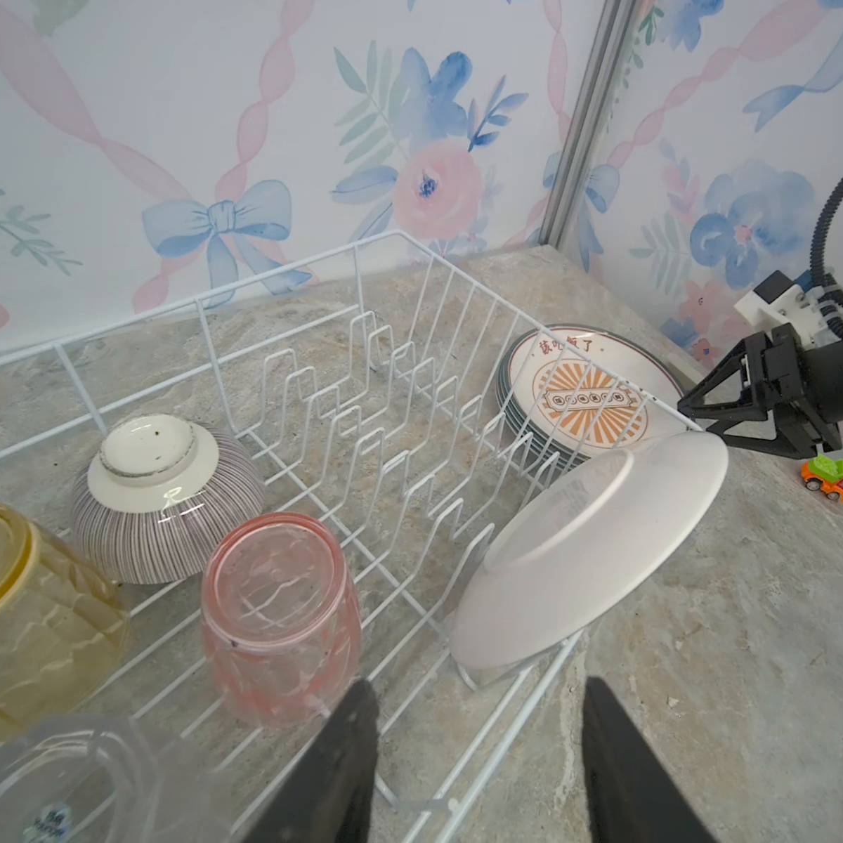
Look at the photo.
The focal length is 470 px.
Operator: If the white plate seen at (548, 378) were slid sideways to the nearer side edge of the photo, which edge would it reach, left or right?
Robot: Right.
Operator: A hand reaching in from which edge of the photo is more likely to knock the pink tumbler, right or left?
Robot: Left.
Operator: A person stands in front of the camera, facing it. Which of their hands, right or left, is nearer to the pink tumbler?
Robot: Right.
